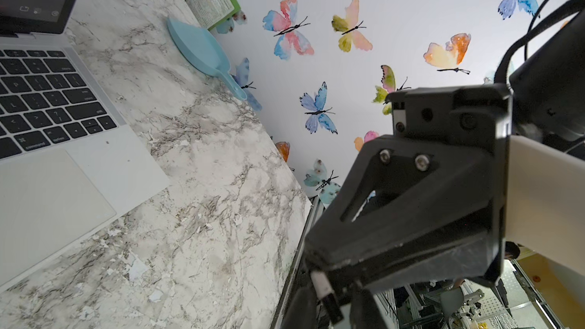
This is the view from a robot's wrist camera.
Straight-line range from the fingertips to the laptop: 329 mm.
